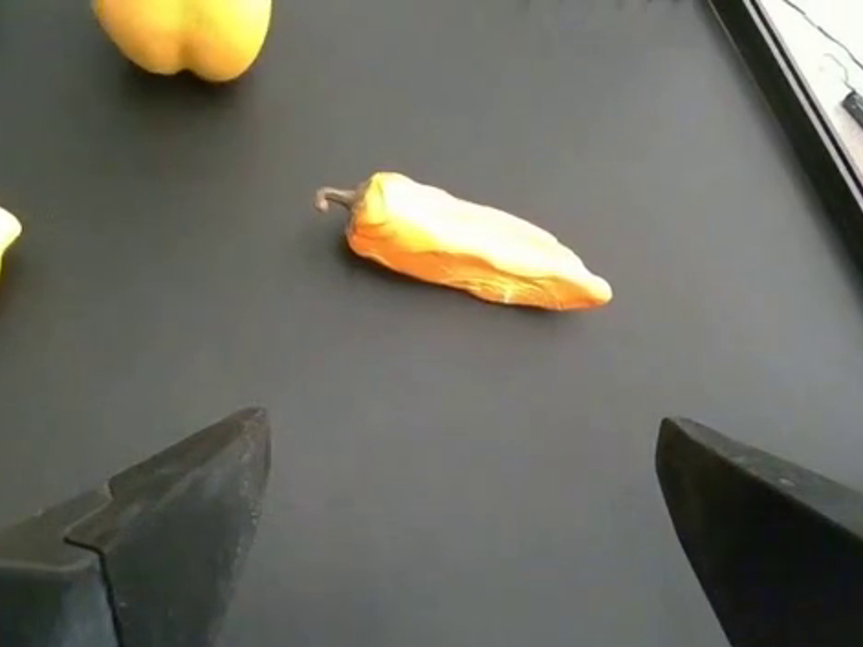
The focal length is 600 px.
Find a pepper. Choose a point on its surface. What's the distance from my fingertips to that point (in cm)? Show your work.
Where the fingertips would meet: pixel (474, 434), depth ≈ 10.9 cm
Pepper: pixel (451, 241), depth ≈ 25.2 cm
Ahead = object depth - fingertip depth = 25.2 - 10.9 = 14.3 cm
Right of the fingertips ≈ 0.4 cm
Down from the fingertips ≈ -5.7 cm
Total distance = sqrt(ahead^2 + right^2 + down^2) = sqrt(14.3^2 + 0.4^2 + (-5.7)^2) = 15.4 cm
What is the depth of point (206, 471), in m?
0.079
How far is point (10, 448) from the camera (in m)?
0.201
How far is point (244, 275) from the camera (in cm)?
25.0
